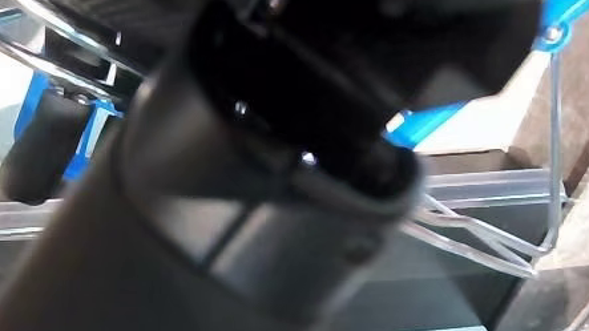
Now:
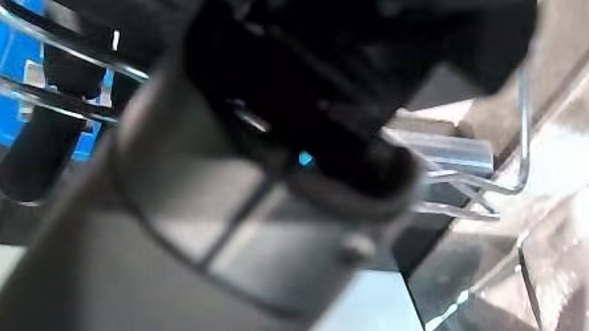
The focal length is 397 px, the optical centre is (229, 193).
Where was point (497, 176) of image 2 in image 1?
[572, 203]
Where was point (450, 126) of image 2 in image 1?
[500, 155]
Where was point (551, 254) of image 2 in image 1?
out of view
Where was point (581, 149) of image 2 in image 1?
out of view
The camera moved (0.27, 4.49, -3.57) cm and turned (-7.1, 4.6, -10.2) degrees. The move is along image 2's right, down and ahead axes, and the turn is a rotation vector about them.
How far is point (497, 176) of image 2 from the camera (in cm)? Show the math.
In image 1: (572, 203)
Lens distortion: small
Without the rotation = (572, 203) rotated by (7.1, -4.6, 10.2) degrees = (516, 209)
Shift in y = 209 - 176 = 33 px
Pixels from centre = 209 - 193 = 16 px
Depth = (focal length · move down - pixels from centre · move ahead) / shift = (397 · 4.49 - 16 · (-3.57)) / 33 = (1782.53 - (-57.12)) / 33 = 1839.65 / 33 = 55.7 cm
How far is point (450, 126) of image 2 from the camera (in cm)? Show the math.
In image 1: (500, 155)
Lens distortion: small
Without the rotation = (500, 155) rotated by (7.1, -4.6, 10.2) degrees = (465, 152)
Shift in y = 152 - 126 = 26 px
Pixels from centre = 152 - 193 = -41 px
Depth = (focal length · move down - pixels from centre · move ahead) / shift = (397 · 4.49 - (-41) · (-3.57)) / 26 = (1782.53 - 146.37) / 26 = 1636.16 / 26 = 62.9 cm
